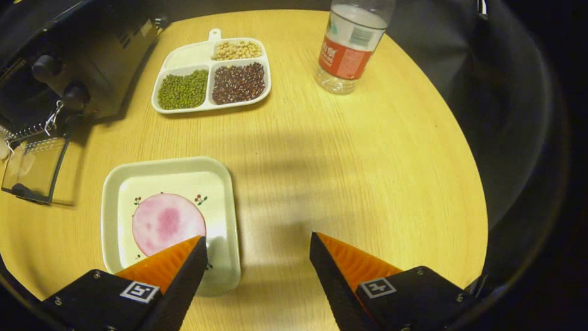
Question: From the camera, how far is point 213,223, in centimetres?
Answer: 17.4 centimetres

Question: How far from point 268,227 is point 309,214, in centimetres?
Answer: 4.0 centimetres

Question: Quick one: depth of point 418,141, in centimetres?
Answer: 24.0 centimetres

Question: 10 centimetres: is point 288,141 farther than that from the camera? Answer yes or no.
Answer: Yes

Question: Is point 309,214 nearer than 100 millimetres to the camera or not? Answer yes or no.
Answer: No

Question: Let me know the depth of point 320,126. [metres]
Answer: 0.227 metres

